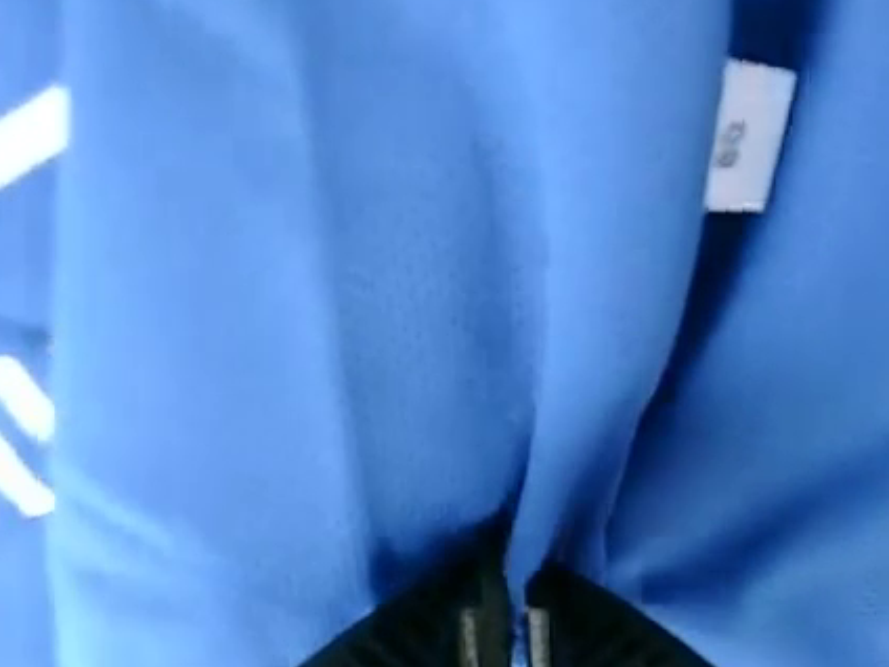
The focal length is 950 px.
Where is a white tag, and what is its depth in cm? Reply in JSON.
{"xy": [749, 137], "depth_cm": 10.4}
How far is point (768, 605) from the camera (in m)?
0.130
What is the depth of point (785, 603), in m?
0.130
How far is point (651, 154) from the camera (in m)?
0.101
